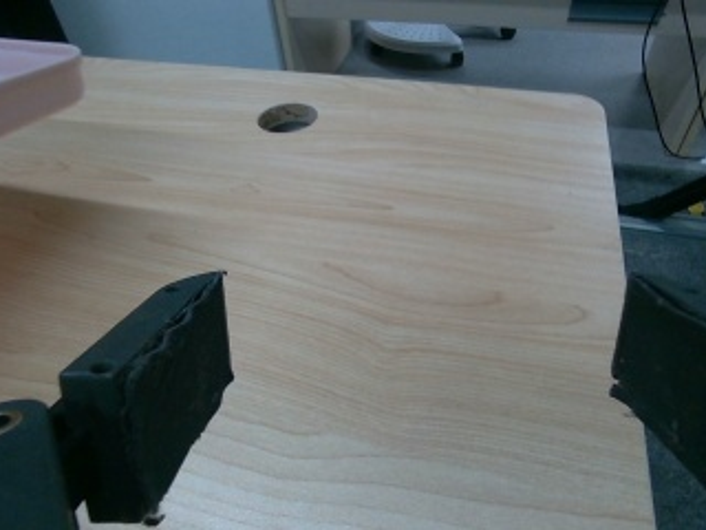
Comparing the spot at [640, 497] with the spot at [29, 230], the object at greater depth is the spot at [29, 230].
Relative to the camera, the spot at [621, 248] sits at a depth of 10.6 inches.
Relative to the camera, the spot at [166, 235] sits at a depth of 12.1 inches.
